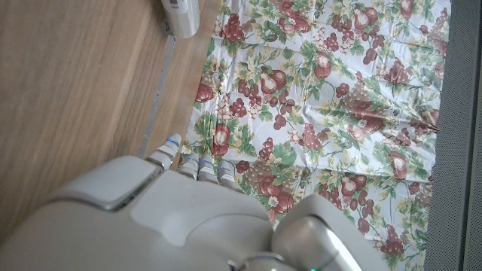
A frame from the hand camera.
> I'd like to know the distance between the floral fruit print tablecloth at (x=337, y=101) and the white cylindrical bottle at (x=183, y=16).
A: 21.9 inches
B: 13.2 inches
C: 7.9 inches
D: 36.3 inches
A
